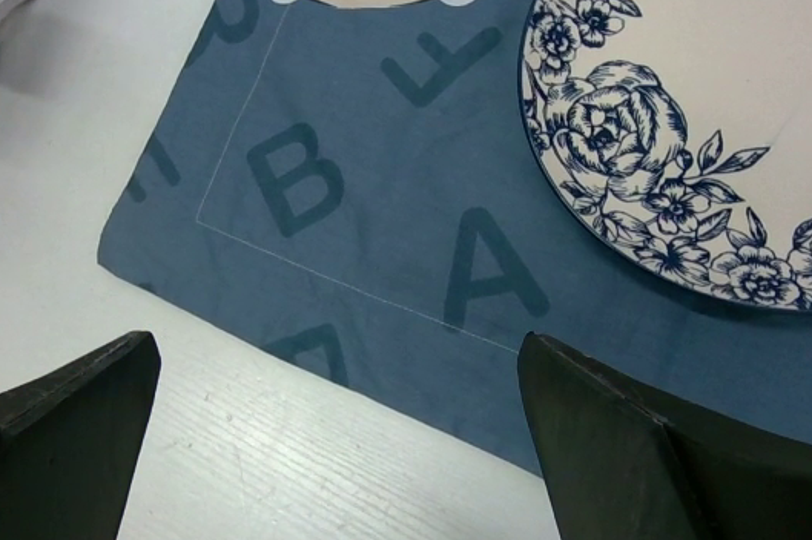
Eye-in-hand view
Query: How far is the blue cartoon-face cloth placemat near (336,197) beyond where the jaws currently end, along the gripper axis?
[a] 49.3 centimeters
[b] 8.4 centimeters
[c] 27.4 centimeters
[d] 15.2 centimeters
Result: d
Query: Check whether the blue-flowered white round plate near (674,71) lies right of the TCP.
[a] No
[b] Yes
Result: b
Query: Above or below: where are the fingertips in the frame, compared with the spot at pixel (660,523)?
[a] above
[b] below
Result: a
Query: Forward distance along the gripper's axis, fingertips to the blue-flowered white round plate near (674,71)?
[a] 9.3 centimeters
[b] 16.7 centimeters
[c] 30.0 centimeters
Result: b
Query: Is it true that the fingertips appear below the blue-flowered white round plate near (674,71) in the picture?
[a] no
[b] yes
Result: b
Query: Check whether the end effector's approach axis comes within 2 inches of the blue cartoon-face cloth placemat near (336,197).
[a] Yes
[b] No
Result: b
